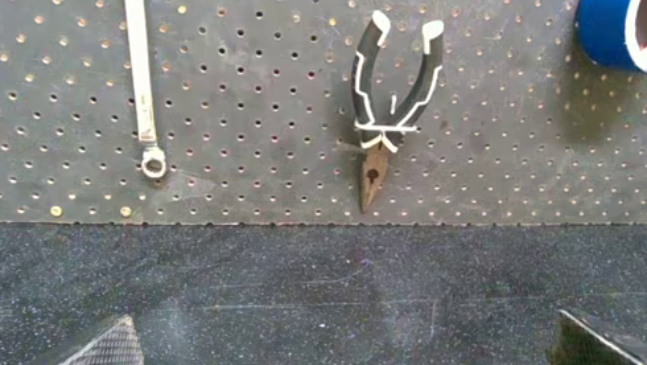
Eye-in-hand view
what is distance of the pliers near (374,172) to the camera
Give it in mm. 357 mm
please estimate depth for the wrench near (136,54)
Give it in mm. 297 mm
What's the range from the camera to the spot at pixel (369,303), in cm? 30.6 cm
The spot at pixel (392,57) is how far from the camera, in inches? 12.6 in
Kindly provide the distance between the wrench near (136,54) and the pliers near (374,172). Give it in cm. 19.8 cm
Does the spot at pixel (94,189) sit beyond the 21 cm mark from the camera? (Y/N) Y
